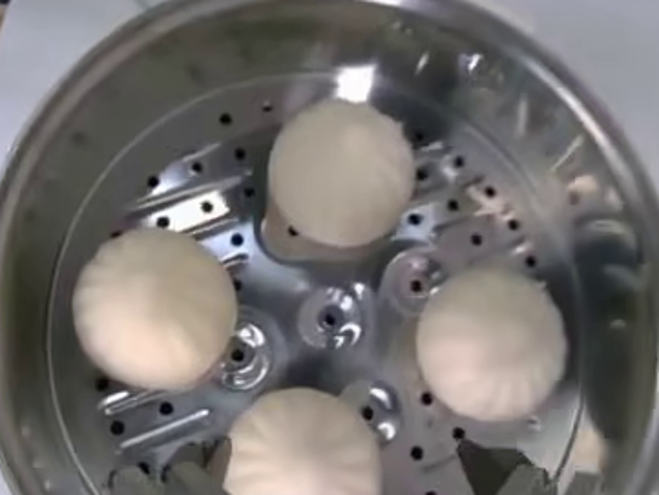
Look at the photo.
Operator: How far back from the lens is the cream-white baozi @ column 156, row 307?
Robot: The depth is 263 mm.
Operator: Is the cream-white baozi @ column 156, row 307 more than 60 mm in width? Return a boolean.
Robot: True
